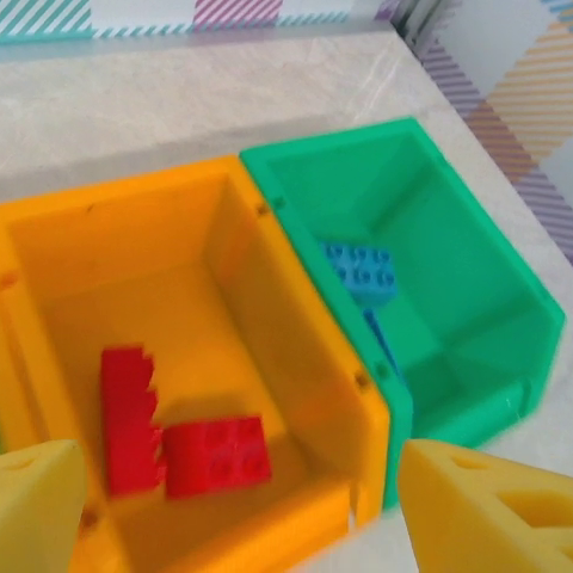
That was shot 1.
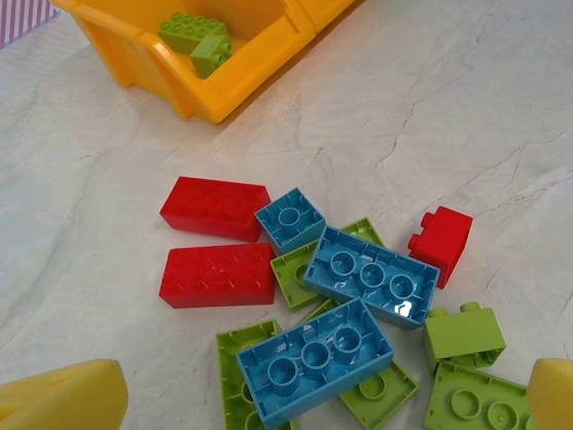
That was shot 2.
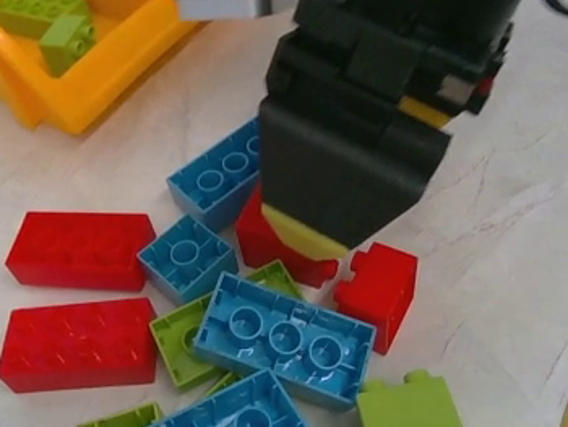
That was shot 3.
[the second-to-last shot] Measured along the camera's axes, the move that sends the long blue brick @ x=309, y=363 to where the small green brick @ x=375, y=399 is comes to 3.1 cm right, 2.0 cm down and 0.7 cm forward.
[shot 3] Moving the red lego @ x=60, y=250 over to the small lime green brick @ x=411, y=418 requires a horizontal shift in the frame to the right.
